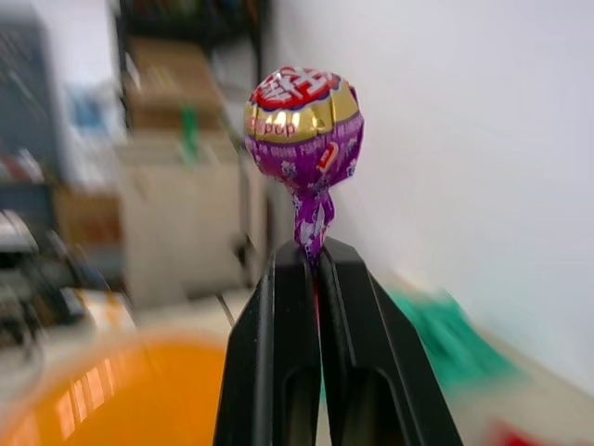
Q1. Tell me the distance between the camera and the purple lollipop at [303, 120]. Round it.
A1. 8 cm.

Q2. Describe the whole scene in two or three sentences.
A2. A black two-fingered gripper holds a wrapped lollipop upright by its stick, with a purple, gold and red wrapper. The background is blurred, with a rounded orange object at the lower left, a green item on the right and a plain pale wall. Boxes and other clutter appear to be stacked at the back left.

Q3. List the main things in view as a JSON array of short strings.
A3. ["wrapped lollipop", "black gripper fingers", "rounded orange object", "blurry green item", "blurry red item", "brown boxlike shapes", "pale wall"]

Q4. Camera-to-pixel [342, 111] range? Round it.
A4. 8 cm.

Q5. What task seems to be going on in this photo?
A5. Picking up or moving a lollipop

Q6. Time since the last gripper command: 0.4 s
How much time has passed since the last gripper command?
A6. It has been 0.4 s since the last gripper command.

